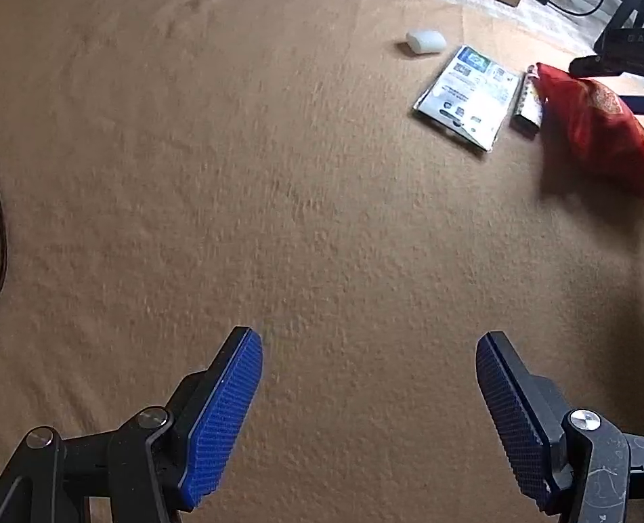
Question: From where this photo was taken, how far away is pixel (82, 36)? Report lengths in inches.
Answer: approx. 9.8 in

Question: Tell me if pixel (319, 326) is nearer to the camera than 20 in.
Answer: yep

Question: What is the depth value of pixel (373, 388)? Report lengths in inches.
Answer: approx. 7.5 in

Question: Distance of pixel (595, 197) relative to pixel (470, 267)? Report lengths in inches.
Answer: approx. 5.4 in

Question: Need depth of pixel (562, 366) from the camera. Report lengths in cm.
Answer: approx. 20.9 cm

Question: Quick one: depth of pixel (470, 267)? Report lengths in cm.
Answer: approx. 22.4 cm

